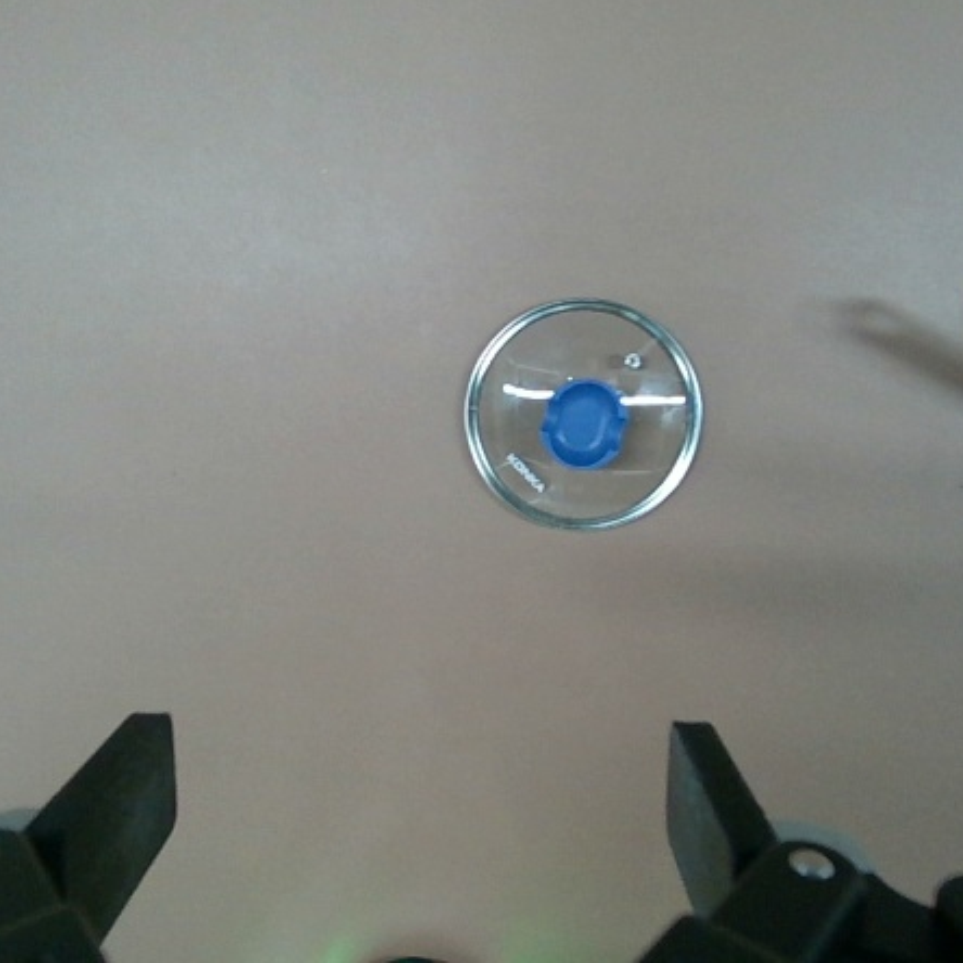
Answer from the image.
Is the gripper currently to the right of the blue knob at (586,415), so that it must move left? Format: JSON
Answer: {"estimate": false}
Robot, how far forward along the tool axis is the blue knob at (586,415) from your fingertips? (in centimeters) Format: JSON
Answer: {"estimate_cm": 41.3}
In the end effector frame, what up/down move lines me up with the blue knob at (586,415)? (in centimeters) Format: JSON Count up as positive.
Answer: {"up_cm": 5.1}
